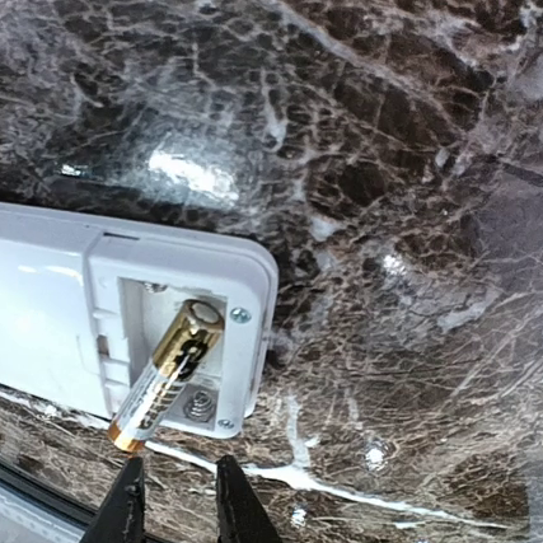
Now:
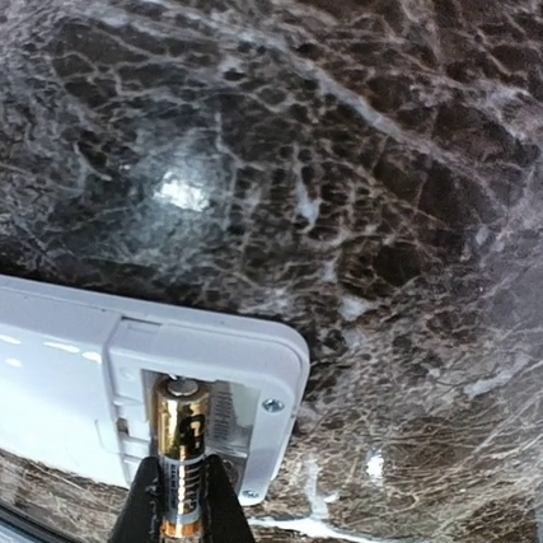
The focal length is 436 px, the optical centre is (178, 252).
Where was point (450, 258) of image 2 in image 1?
[412, 179]
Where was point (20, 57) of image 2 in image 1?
[26, 1]
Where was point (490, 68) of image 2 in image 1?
[437, 0]
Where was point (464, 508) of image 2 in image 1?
[446, 461]
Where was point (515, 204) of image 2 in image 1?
[472, 127]
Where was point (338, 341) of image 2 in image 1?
[311, 262]
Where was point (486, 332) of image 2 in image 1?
[454, 259]
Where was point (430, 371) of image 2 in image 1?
[402, 299]
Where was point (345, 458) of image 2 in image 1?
[323, 395]
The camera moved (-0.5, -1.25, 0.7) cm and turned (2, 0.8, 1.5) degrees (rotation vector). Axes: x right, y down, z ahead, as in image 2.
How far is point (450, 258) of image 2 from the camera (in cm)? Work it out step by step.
Same point in image 1: (412, 179)
Lens distortion: too large to triangulate
Depth ≈ 6.2 cm
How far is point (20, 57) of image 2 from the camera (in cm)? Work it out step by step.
Same point in image 1: (26, 1)
Lens distortion: too large to triangulate
Depth ≈ 6.6 cm
